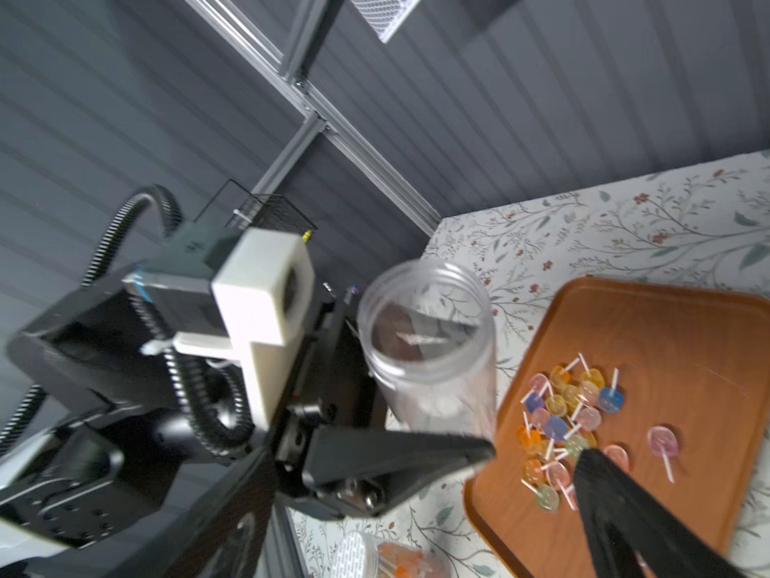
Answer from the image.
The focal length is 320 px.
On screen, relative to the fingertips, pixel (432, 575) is lower.
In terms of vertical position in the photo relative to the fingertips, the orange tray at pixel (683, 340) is further up.
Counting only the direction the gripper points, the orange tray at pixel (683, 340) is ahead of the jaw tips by 7.5 in.
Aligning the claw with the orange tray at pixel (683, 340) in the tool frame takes 9.4 in right and 3.7 in down.
